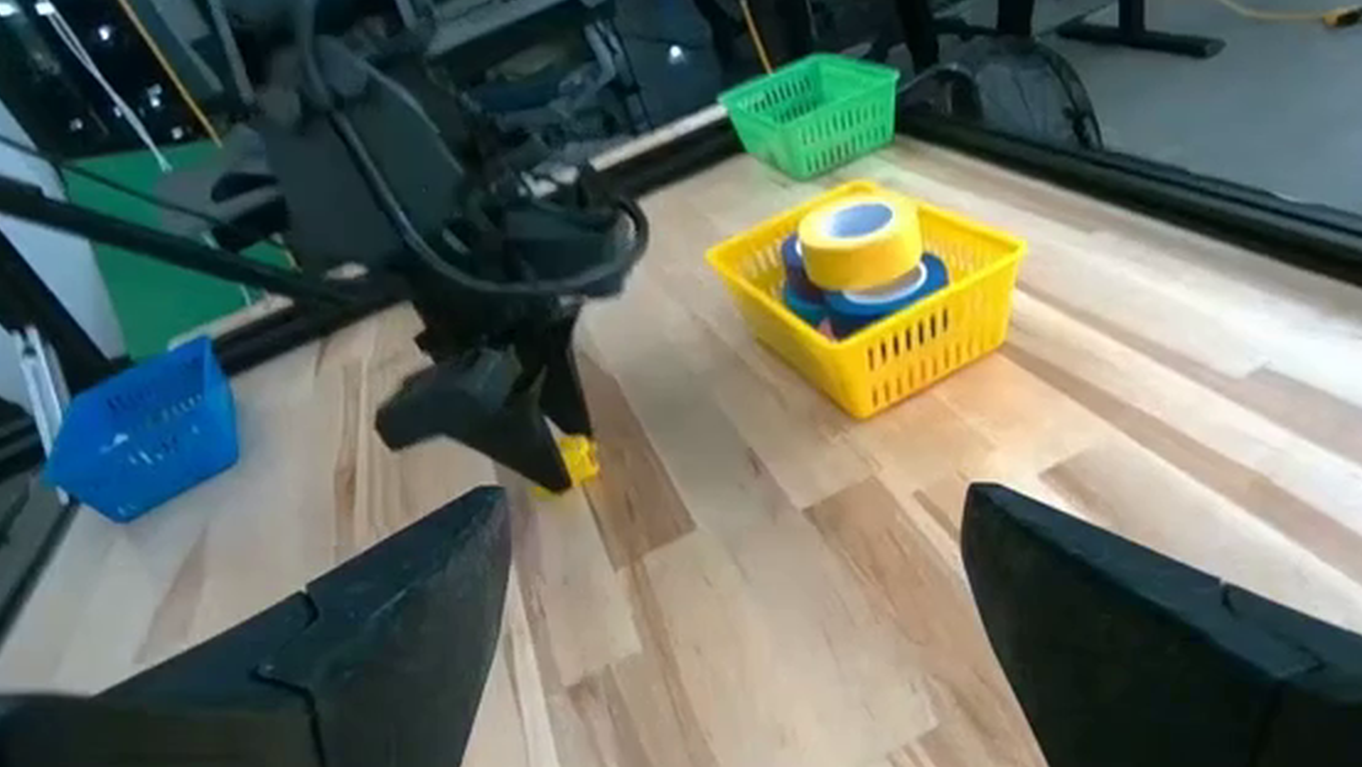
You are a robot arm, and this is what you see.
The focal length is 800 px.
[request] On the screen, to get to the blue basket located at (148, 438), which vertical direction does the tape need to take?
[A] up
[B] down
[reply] B
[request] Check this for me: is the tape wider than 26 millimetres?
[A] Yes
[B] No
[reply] A
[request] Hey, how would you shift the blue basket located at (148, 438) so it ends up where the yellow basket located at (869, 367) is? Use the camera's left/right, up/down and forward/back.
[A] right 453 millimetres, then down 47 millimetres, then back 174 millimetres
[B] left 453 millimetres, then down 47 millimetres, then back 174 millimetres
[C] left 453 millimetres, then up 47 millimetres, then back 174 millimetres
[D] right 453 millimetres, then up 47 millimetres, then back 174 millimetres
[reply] D
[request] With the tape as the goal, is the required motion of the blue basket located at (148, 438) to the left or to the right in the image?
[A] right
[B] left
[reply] A
